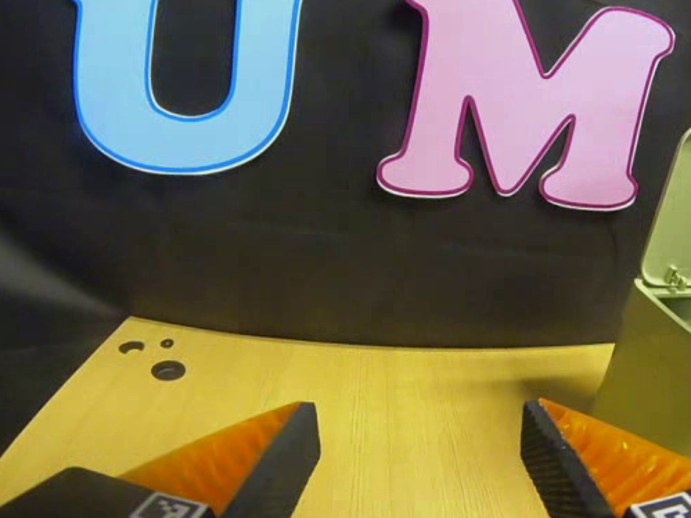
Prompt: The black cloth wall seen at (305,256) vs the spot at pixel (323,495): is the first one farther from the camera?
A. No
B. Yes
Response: B.

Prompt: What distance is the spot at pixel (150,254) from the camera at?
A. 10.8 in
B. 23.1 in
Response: B.

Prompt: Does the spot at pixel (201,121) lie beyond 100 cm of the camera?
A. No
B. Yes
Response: A.

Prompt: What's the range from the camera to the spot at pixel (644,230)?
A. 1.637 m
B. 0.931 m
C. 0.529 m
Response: C.

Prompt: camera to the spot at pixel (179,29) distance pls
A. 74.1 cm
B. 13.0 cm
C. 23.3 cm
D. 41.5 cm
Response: D.

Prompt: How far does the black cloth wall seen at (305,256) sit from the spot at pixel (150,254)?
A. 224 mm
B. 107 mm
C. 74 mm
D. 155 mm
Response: A.

